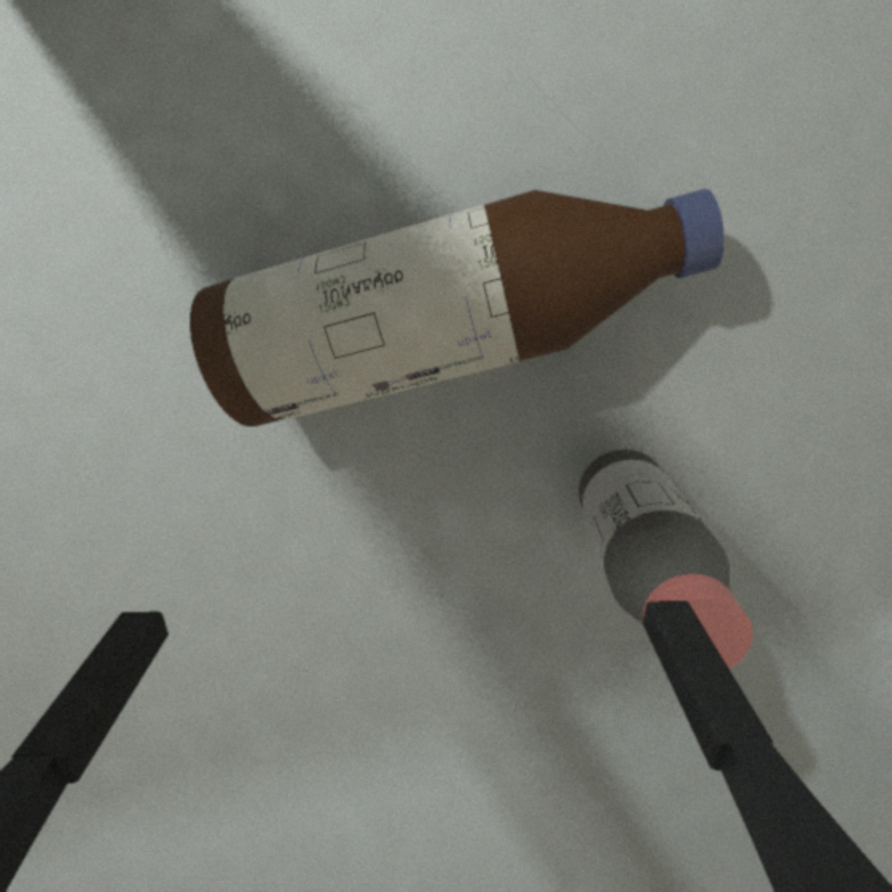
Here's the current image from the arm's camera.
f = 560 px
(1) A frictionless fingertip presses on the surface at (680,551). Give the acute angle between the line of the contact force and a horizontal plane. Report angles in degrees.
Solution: 21°
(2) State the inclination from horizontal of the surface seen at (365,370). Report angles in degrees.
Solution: 30°
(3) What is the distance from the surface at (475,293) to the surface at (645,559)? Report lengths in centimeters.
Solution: 11.1cm
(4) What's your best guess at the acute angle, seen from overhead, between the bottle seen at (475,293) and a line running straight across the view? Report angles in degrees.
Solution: 15°
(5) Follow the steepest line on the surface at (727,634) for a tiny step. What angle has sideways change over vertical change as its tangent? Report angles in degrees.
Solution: 90°
